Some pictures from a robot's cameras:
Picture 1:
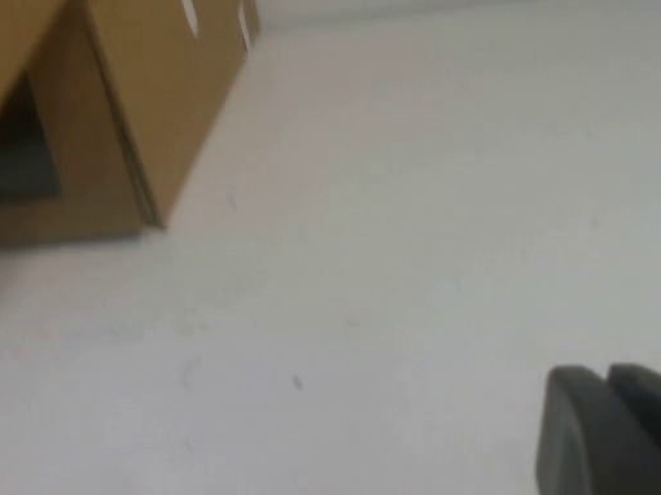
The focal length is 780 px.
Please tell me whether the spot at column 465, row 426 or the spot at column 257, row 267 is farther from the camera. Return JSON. {"value": "spot at column 257, row 267"}
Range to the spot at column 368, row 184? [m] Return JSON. {"value_m": 0.484}
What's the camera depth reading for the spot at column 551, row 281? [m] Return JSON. {"value_m": 0.381}
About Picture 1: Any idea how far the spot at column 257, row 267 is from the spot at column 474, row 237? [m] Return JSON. {"value_m": 0.118}
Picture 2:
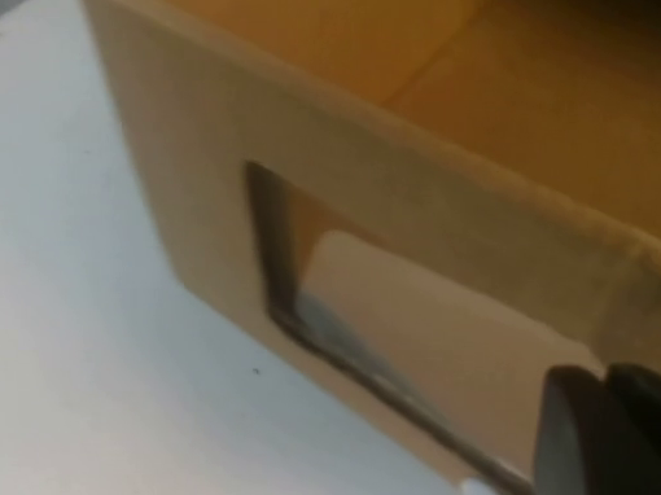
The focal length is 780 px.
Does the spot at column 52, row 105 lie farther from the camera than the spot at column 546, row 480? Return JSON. {"value": true}
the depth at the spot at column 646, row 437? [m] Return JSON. {"value_m": 0.096}
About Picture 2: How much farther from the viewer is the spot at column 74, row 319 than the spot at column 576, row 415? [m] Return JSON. {"value_m": 0.326}
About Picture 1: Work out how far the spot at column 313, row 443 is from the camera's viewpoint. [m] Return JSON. {"value_m": 0.311}
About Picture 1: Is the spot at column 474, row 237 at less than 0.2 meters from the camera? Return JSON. {"value": false}
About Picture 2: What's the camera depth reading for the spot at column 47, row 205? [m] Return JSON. {"value_m": 0.482}
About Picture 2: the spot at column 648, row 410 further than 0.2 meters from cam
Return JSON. {"value": false}
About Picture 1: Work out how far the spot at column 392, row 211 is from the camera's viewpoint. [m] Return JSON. {"value_m": 0.454}
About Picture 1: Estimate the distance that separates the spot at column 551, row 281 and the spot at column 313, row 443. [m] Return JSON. {"value_m": 0.146}
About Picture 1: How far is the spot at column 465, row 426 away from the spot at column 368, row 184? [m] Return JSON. {"value_m": 0.208}
